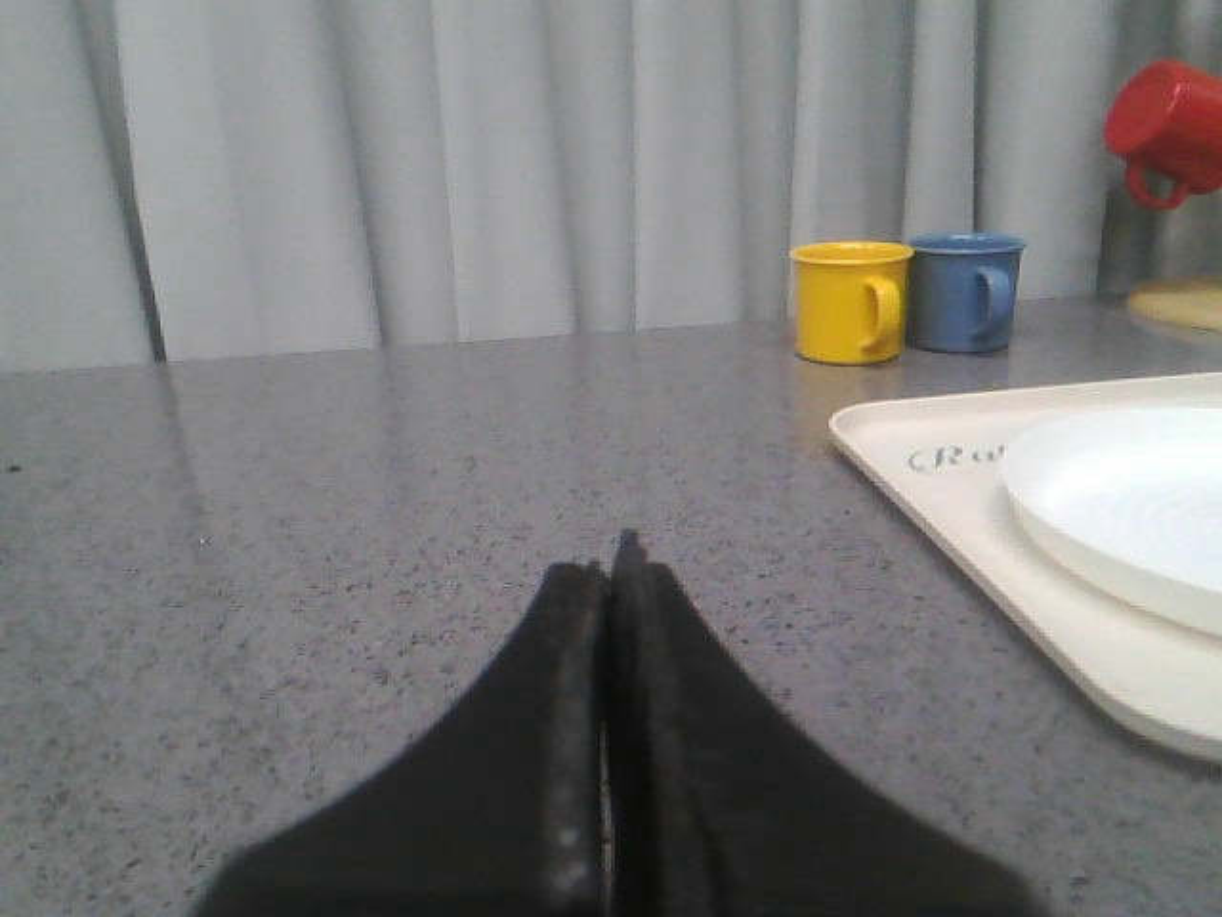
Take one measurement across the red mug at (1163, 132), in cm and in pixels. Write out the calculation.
Real span ≈ 10.0 cm
Opposite edges: (1163, 60), (1163, 209)
Span in pixels = 209 − 60 = 149 px
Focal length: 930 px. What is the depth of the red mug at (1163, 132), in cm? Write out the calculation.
Depth = focal length × real span / span in pixels = 930 × 10.0 / 149 = 62.4 cm
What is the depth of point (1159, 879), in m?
0.20
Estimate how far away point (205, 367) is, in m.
0.66
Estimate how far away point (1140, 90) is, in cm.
63.3
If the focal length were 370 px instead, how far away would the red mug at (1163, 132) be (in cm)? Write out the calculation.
Depth = focal length × real span / span in pixels = 370 × 10.0 / 149 = 24.8 cm
